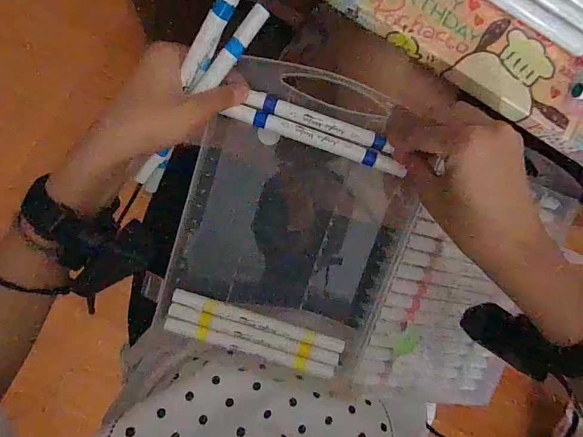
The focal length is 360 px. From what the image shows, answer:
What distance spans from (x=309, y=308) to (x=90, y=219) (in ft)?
0.663

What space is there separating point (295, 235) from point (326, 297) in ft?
0.216

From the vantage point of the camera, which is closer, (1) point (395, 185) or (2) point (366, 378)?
(1) point (395, 185)

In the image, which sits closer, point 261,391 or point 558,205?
point 261,391

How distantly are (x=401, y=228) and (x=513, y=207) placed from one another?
0.097m

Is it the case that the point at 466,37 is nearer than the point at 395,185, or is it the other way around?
the point at 466,37

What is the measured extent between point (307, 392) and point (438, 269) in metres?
0.164

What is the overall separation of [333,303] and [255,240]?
9.4 cm

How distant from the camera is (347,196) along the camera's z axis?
1.071 ft

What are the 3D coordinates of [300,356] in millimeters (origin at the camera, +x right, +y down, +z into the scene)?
(8, 129, 336)

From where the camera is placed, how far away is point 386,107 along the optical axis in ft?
0.957

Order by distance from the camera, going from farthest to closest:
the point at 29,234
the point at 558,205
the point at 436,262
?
the point at 558,205 → the point at 436,262 → the point at 29,234

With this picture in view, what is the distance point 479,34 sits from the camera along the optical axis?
0.861ft

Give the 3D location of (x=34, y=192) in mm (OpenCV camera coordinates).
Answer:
(-175, -18, 247)

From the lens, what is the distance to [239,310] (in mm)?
337

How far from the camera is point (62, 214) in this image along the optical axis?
0.849ft

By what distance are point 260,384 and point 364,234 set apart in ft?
0.535

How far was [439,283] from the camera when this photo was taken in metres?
0.340

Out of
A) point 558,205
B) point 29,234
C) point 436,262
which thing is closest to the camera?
point 29,234

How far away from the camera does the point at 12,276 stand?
0.250 meters

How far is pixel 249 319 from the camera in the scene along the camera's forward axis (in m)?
0.336

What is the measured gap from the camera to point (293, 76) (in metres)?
0.287

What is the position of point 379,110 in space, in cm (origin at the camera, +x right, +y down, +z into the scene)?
(7.1, -8.8, 29.5)
